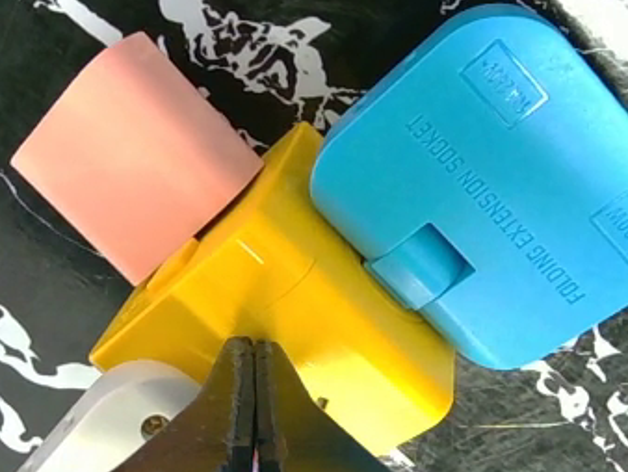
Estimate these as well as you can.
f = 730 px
To slide the yellow cube located at [294, 301] horizontally in the image until it touches the pink plug located at [136, 153], which way does the yellow cube located at [294, 301] move, left or right?
Left.
Which image half, left or right, should the arm drop a lid in so it shares a side with the blue plug located at [508, 183]?
Right.
For a person standing opposite the camera and facing it, which side of the blue plug located at [508, 183] is the yellow cube located at [294, 301] on from their point of view, left or right?
Right.
If the photo is revealed on screen with a downward wipe, which of the yellow cube located at [294, 301] or the blue plug located at [508, 183] shows up first?
The blue plug.
